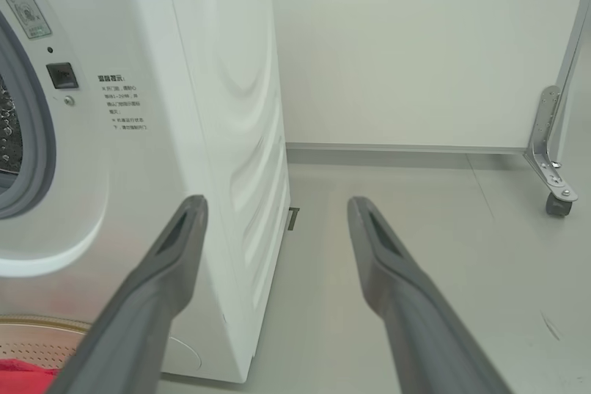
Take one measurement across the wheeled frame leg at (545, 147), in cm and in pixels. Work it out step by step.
Physical span ≈ 25.0 cm
Endpoints: (539, 102), (556, 215)
Span in the image = √((556 - 539)² + (215 - 102)²) = 114 px
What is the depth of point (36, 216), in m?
0.396
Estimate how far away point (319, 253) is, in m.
0.733
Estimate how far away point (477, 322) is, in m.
0.561
